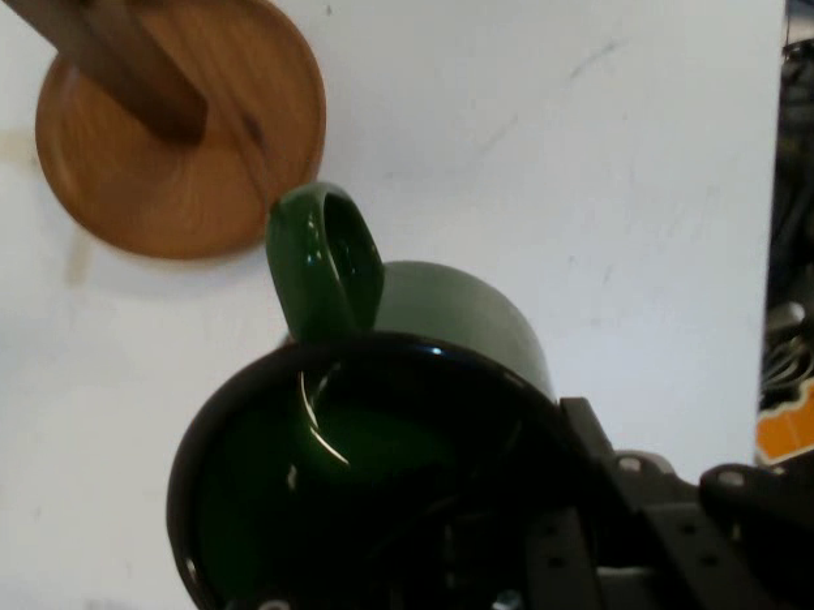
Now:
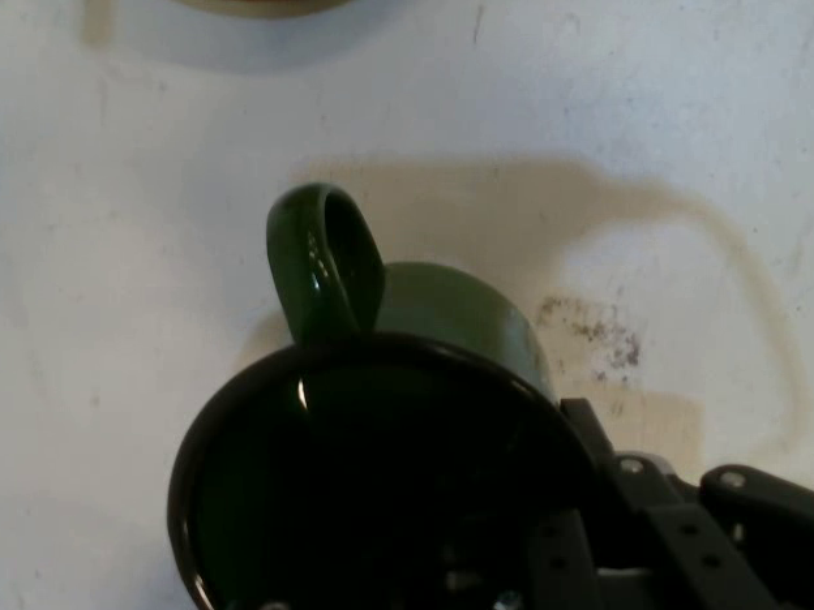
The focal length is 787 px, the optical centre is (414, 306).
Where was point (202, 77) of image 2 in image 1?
[134, 300]
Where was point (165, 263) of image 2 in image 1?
[94, 415]
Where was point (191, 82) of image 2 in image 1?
[127, 303]
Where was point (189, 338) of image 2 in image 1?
[104, 466]
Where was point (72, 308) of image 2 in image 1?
[28, 445]
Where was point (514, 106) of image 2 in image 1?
hidden
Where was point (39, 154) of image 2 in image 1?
[25, 345]
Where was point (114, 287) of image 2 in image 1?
[58, 431]
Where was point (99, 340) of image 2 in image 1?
[43, 468]
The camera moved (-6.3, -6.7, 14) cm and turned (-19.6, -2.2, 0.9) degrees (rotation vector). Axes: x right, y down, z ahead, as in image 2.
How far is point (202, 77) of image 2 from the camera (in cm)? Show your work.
In image 1: (134, 300)
Lens distortion: small
Without the rotation = (134, 300) rotated by (19.6, 2.2, -0.9) degrees = (149, 26)
Disparity in x = 149 - 202 = -53 px
Pixels from centre = 149 - 414 = -265 px
Depth = (focal length * move right - pixels from centre * move ahead) / disparity = (787 * (-6.3) - (-265) * 14) / (-53) = (-4958.1 - (-3710)) / (-53) = -1248.1 / (-53) = 23.5 cm
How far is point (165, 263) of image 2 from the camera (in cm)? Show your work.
In image 1: (94, 415)
Lens distortion: small
Without the rotation = (94, 415) rotated by (19.6, 2.2, -0.9) degrees = (125, 148)
Disparity in y = 148 - 263 = -115 px
Pixels from centre = 148 - 306 = -158 px
Depth = (focal length * move down - pixels from centre * move ahead) / disparity = (787 * (-6.7) - (-158) * 14) / (-115) = (-5272.9 - (-2212)) / (-115) = -3060.9 / (-115) = 26.6 cm
